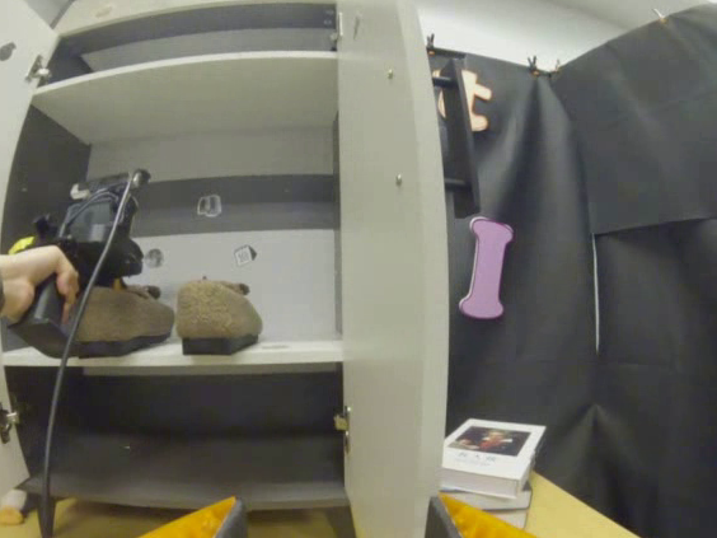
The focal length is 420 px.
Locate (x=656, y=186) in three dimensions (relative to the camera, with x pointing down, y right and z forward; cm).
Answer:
(-27.5, 72.6, 78.6)

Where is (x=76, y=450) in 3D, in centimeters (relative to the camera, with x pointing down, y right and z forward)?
(30.4, -45.1, 46.9)

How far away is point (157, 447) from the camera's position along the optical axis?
1.725ft

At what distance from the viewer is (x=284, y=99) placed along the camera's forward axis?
61.4 centimetres

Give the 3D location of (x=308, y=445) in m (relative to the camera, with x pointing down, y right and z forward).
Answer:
(0.304, -0.076, 0.563)

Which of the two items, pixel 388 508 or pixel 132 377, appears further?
pixel 132 377

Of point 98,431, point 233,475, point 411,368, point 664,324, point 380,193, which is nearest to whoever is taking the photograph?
point 411,368

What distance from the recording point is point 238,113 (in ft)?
2.132

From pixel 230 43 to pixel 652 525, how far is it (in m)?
1.523

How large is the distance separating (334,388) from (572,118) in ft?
3.634

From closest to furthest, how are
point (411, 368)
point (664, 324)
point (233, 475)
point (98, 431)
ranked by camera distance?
point (411, 368), point (233, 475), point (98, 431), point (664, 324)

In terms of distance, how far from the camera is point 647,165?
31.69 inches

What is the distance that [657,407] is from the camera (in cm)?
74.1

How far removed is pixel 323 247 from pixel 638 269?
0.776 m

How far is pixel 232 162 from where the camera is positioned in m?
0.716

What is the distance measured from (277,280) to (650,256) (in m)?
0.870

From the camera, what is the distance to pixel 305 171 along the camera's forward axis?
0.737 metres

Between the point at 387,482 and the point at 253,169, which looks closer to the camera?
the point at 387,482

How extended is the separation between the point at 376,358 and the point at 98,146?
0.748 metres

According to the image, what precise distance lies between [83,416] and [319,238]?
1.902 ft

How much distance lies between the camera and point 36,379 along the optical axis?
1.463 feet

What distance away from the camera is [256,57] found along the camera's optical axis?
1.566ft
